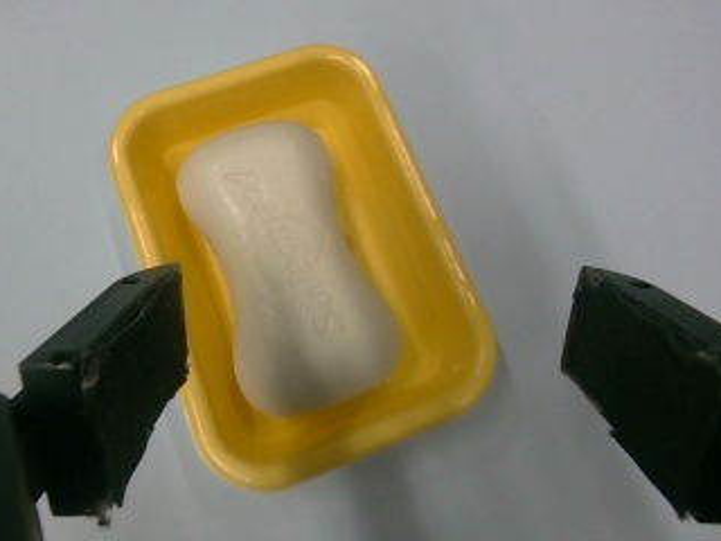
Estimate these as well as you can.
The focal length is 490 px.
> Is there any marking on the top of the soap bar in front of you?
Yes, faint raised or pressed lettering runs along the top of the soap.
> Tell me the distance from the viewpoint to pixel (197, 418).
13.5 centimeters.
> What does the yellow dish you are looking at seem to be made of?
It seems to be made of smooth, shiny plastic.
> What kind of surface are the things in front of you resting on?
A plain, light grey-blue surface
